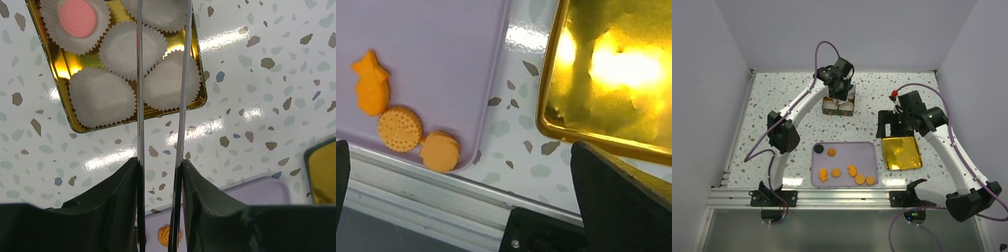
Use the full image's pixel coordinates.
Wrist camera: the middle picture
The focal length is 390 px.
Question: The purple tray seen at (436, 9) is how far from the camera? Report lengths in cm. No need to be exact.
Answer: 33

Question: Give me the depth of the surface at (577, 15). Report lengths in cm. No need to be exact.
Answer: 31

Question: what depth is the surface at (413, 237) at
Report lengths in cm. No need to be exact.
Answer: 45

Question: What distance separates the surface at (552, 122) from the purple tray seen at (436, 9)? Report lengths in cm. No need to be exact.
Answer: 14

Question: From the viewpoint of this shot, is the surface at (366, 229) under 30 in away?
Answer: yes

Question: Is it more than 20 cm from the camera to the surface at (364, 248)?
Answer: yes

